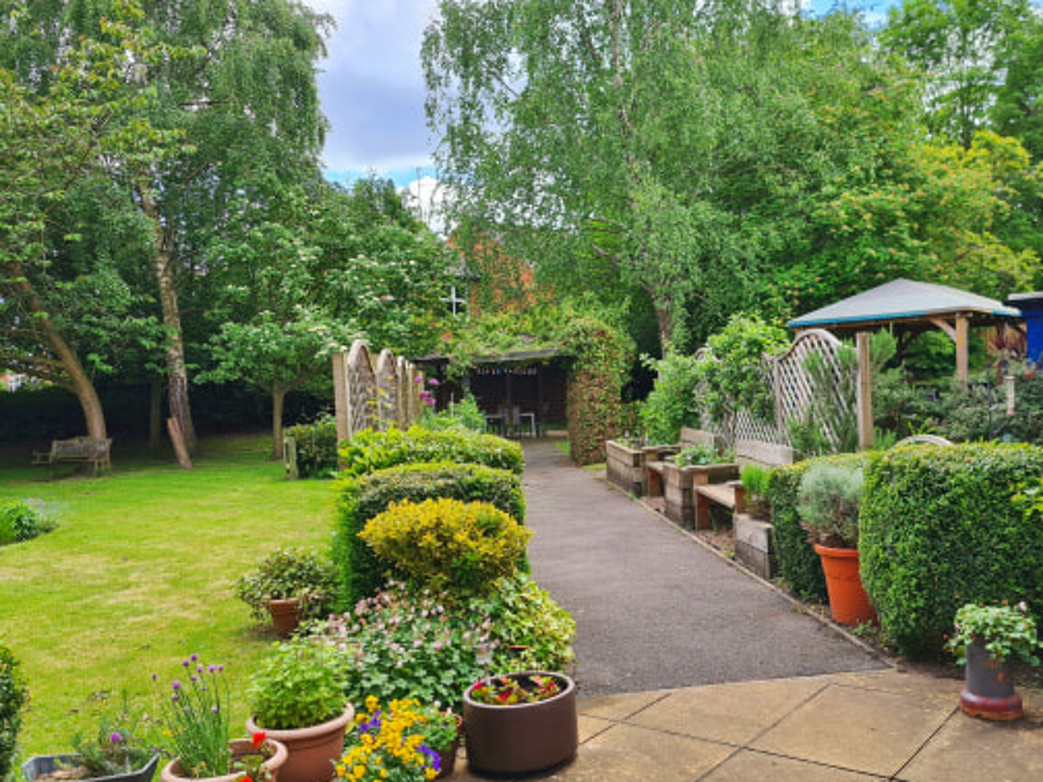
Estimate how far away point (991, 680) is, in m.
3.762
